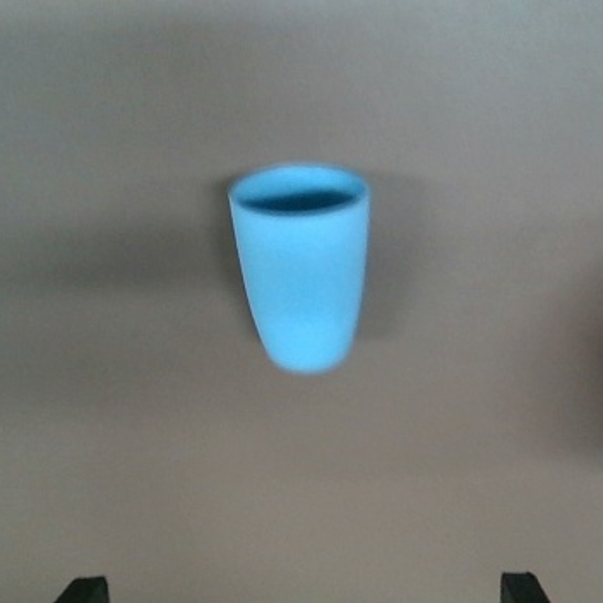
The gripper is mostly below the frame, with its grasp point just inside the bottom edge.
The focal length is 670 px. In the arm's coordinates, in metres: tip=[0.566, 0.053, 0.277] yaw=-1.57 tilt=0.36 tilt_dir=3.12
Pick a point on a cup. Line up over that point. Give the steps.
Cup: pixel (321, 298)
Going straight down, the gripper lands at: (328, 271)
Error right in the picture ≈ -0.004 m
Error up in the picture ≈ -0.017 m
Picture right, in the arm's axes = (cos(yaw), sin(yaw)) = (cos(-1.57), sin(-1.57)) = (0.001, -1.000)
Picture up, in the arm's axes = (-sin(yaw), cos(yaw)) = (1.000, 0.001)
Move = error right × picture right + error up × picture up = -0.004 × (0.001, -1.000) + (-0.017) × (1.000, 0.001) = (-0.017, 0.004) m
New position = tip + move = (0.566, 0.053) + (-0.017, 0.004) = (0.549, 0.057) m
Distance to move = √((-0.017)² + 0.004²) = 0.017 m
Lined up already (within 0.02 m)? 0.017 < 0.02, so yes
